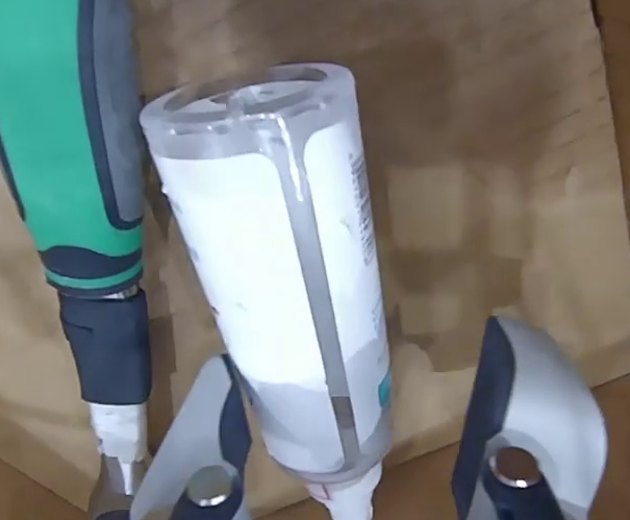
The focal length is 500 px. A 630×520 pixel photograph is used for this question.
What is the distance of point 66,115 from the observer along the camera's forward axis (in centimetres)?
9.8

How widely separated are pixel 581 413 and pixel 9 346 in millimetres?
153

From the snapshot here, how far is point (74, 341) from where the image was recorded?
0.132 metres

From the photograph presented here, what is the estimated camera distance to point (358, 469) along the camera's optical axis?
12.8 centimetres

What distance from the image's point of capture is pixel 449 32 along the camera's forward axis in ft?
0.365

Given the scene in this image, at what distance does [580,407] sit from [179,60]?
0.107 m

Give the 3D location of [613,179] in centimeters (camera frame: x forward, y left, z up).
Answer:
(12.7, -7.8, 2.1)

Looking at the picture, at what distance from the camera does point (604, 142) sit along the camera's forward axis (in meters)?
0.122

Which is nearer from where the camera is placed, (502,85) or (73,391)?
(502,85)

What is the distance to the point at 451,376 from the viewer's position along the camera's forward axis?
161mm

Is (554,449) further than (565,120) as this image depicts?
No

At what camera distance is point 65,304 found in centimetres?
12.8

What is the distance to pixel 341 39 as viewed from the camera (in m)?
0.112

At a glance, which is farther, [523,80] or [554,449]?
[523,80]

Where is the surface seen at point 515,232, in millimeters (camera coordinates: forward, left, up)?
(134, -54, 7)

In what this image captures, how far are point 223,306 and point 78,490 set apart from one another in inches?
5.06

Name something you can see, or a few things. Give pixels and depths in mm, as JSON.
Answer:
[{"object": "green-handled screwdriver", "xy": [36, 78], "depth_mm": 94}]

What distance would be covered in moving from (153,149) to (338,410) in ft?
0.223
